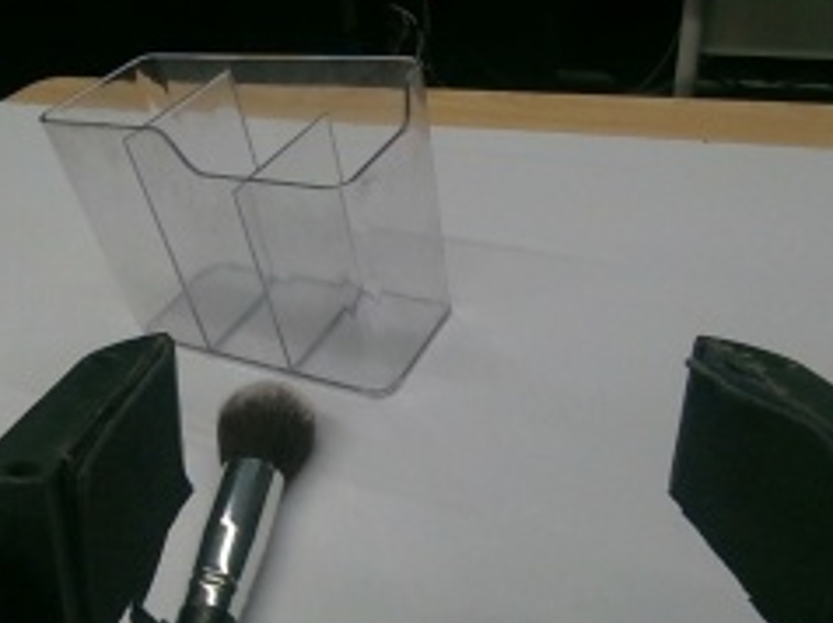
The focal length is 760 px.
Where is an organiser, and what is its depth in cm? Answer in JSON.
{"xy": [267, 211], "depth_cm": 23.9}
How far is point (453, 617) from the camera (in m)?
0.209
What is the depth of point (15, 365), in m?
0.333
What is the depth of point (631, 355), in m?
0.275
